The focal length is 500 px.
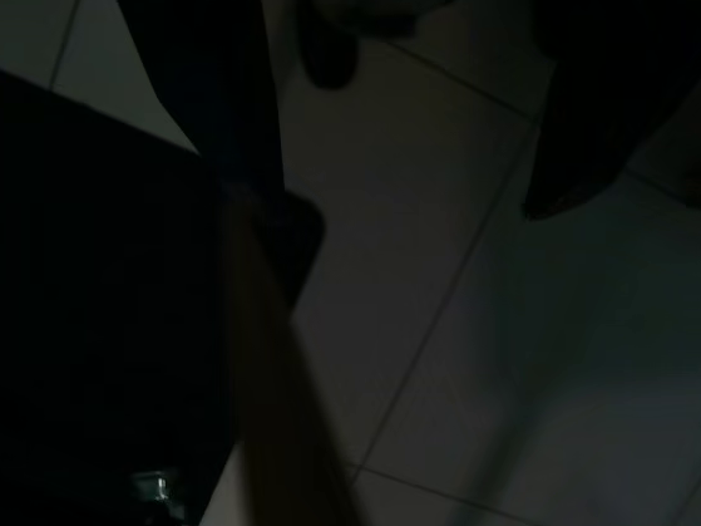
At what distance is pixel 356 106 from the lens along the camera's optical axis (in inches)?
26.10

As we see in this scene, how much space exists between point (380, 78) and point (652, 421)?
74.3cm

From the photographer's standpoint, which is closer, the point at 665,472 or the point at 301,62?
the point at 301,62

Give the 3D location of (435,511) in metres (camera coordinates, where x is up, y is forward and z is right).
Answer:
(-0.438, 0.862, 0.150)

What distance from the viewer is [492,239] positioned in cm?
73.2

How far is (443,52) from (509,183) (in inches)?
8.02

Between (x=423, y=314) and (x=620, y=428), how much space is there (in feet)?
1.406

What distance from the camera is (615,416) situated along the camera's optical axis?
841 millimetres

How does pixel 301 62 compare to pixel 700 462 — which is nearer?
pixel 301 62

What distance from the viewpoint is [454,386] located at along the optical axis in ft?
2.625

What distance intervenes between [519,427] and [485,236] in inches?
13.57

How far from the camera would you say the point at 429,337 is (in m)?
0.773

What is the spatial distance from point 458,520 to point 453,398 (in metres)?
0.248

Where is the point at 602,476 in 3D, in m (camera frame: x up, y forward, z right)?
(-0.385, 0.872, 0.455)

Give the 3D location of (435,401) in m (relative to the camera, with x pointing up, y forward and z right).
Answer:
(-0.225, 0.805, 0.139)

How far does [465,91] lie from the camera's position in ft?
2.185

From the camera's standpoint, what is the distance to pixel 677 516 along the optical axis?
0.911 meters

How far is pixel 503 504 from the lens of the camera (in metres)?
0.870

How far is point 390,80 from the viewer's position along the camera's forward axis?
0.656 metres

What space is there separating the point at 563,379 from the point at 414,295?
11.97 inches
